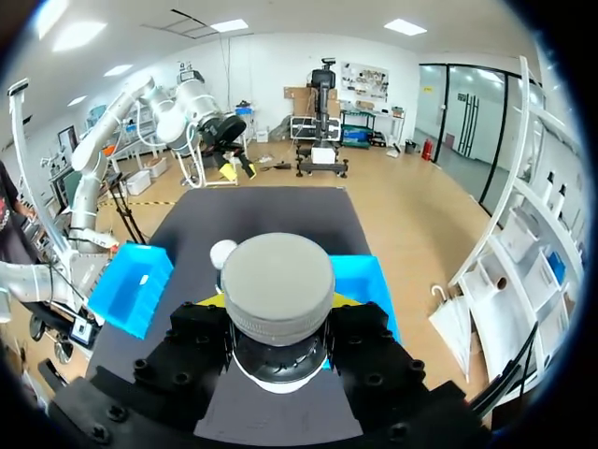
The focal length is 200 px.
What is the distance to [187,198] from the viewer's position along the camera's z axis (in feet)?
2.39

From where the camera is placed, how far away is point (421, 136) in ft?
11.37

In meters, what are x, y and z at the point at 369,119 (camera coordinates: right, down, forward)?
(1.702, -2.077, 3.496)

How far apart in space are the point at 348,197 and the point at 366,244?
24.7 centimetres

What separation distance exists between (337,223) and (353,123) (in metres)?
3.79

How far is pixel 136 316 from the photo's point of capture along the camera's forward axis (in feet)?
0.91

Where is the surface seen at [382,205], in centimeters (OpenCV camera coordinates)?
(107.1, -15.3, 205.5)

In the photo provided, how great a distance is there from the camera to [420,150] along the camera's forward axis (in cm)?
353.3

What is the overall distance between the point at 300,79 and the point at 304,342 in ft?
14.17

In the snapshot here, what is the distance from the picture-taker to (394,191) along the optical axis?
2283 millimetres

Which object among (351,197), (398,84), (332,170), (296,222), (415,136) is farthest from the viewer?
(415,136)

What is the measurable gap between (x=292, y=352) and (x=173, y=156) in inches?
167.82

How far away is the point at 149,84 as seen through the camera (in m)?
0.52

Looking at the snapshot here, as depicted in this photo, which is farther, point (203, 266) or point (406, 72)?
point (406, 72)

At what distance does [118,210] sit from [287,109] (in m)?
3.62

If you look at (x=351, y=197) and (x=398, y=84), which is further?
(x=398, y=84)

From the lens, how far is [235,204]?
0.69m

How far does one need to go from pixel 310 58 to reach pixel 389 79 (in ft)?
5.77

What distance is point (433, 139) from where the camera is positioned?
3.11 metres

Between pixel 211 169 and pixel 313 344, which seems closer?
pixel 313 344

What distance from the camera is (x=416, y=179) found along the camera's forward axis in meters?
2.57

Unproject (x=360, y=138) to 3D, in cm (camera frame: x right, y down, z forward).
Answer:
(147.9, -163.6, 362.4)

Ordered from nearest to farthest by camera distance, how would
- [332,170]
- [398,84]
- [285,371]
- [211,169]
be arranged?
[285,371] < [332,170] < [211,169] < [398,84]
